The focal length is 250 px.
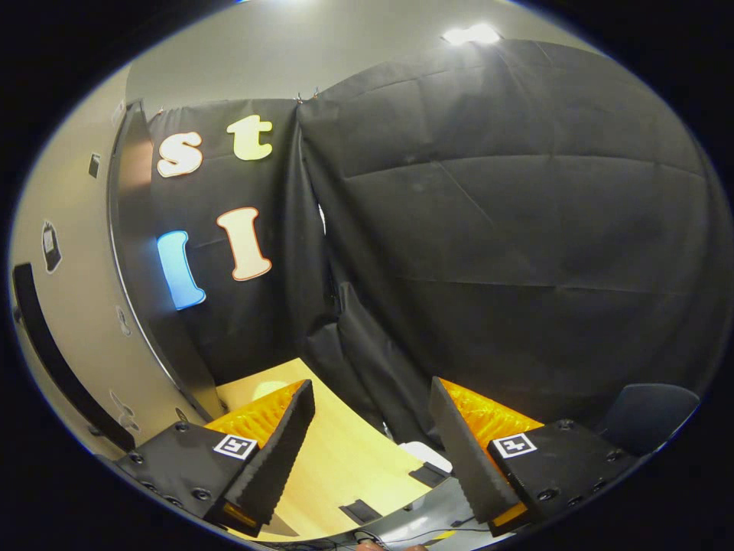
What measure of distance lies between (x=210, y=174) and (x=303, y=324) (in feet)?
2.749

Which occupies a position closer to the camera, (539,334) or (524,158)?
(524,158)

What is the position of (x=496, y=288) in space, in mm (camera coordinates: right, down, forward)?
(362, 41, 613)

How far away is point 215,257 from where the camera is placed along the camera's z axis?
0.797 metres

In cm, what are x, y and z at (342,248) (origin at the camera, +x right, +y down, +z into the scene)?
(-9.4, -12.0, 94.1)

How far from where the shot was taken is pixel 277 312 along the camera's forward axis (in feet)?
3.300

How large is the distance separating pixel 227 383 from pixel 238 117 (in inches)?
51.13

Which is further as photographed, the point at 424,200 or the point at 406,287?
the point at 406,287

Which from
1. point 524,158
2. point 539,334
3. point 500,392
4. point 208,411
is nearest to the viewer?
point 208,411

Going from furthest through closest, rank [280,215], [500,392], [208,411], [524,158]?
[280,215] → [500,392] → [524,158] → [208,411]

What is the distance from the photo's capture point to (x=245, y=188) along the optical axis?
0.853 meters

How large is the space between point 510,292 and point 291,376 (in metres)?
0.810

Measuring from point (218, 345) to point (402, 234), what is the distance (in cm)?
84.5

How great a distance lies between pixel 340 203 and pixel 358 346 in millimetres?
670

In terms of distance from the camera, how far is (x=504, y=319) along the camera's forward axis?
61.9 cm

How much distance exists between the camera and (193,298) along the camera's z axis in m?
0.706

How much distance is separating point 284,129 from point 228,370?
1253 millimetres

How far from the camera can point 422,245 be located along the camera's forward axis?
0.714 metres

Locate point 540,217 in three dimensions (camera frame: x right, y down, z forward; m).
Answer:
(0.438, -0.170, 0.488)

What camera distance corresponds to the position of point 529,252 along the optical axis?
53.2 centimetres

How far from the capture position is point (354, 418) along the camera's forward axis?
0.619 metres

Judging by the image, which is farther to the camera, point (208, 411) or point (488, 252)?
point (488, 252)

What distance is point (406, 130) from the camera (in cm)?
63.0
